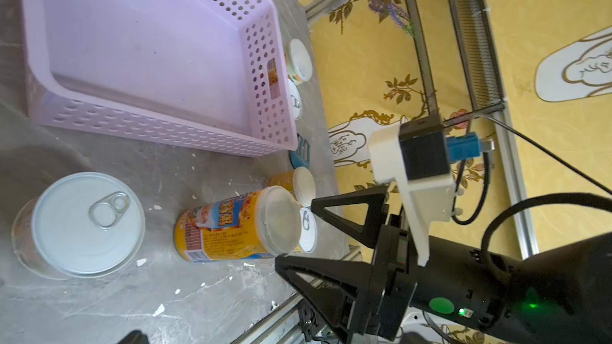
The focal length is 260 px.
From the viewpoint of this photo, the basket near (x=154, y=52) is 338 mm away.
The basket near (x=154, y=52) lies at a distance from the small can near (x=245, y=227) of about 253 mm.
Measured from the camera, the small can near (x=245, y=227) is 252 mm away.
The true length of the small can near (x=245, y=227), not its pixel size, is 152 mm.
